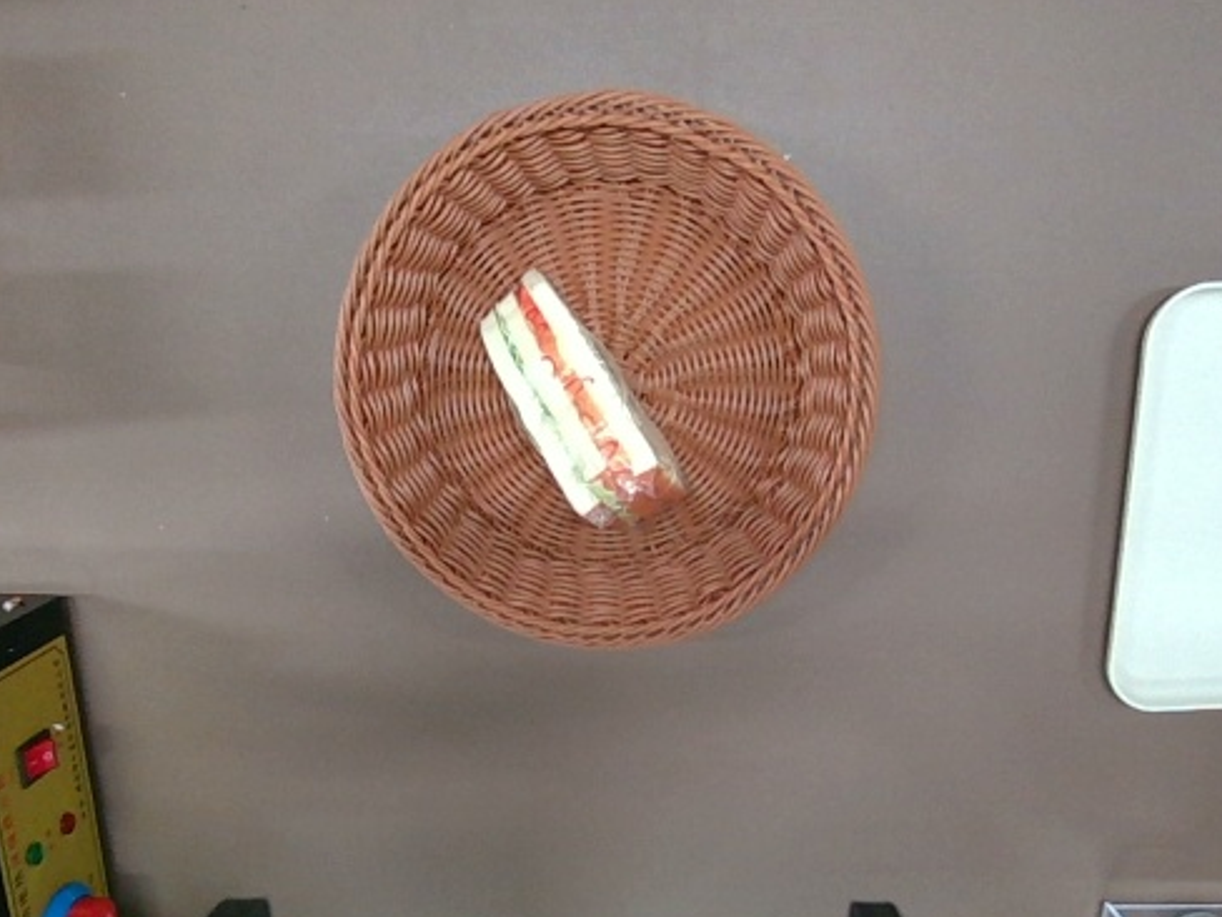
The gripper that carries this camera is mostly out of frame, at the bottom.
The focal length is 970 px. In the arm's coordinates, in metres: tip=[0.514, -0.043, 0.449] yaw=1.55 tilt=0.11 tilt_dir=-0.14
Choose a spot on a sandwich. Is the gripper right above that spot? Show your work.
Sandwich: pixel (577, 404)
Going straight down, the gripper lands at: (624, 493)
Error right in the image: about -0.021 m
Error up in the image: about 0.061 m
Image right, in the arm's axes = (cos(yaw), sin(yaw)) = (cos(1.55), sin(1.55)) = (0.021, 1.000)
Image up, in the arm's axes = (-sin(yaw), cos(yaw)) = (-1.000, 0.021)
Move = error right * image right + error up * image up = -0.021 * (0.021, 1.000) + 0.061 * (-1.000, 0.021) = (-0.061, -0.020) m
Target = tip + move = (0.514, -0.043) + (-0.061, -0.020) = (0.453, -0.063) m
Length of the move = sqrt((-0.061)^2 + (-0.020)^2) = 0.064 m
Lined up (within 0.02 m)? 0.064 >= 0.02, so no
